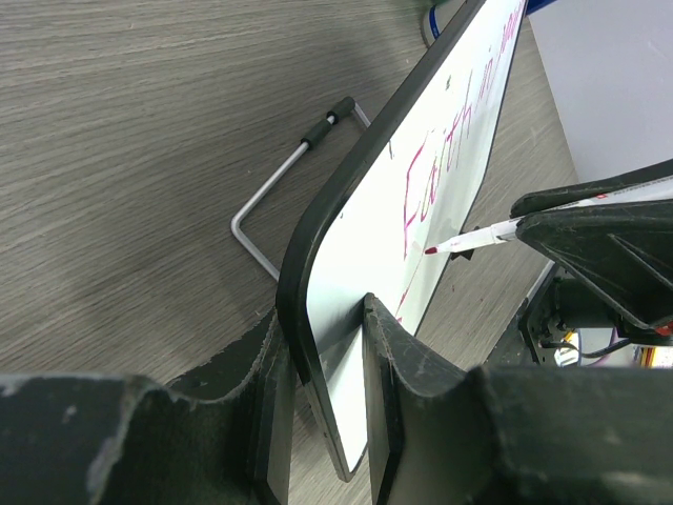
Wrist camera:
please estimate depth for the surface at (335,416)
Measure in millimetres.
~157 mm
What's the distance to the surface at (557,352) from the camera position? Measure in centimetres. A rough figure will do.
~50 cm
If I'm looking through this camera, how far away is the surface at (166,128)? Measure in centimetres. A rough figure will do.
~22 cm
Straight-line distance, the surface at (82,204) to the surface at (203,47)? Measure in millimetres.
~118 mm
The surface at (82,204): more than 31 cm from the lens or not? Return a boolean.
false
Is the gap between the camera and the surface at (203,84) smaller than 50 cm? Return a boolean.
true
